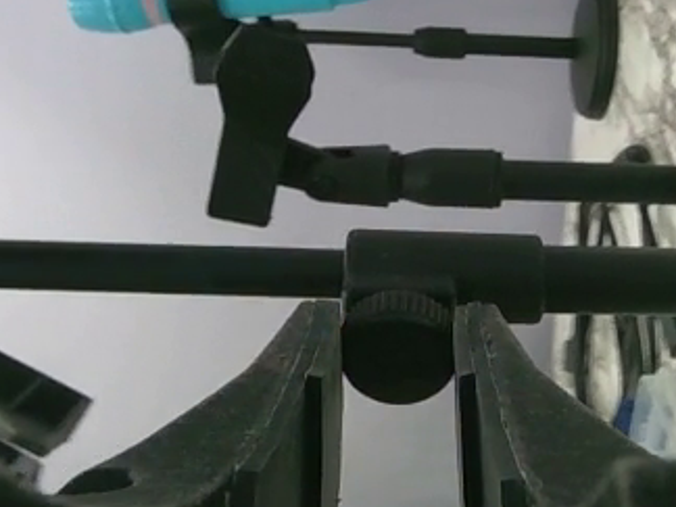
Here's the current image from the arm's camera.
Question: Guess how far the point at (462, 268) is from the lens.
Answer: 0.156 m.

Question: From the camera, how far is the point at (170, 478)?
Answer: 0.073 m.

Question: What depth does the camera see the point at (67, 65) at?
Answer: 0.817 m.

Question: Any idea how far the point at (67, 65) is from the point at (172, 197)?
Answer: 0.159 m.

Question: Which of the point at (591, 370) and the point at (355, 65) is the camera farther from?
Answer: The point at (355, 65).

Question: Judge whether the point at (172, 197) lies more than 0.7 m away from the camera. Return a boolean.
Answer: True

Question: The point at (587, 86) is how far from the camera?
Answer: 0.605 m.

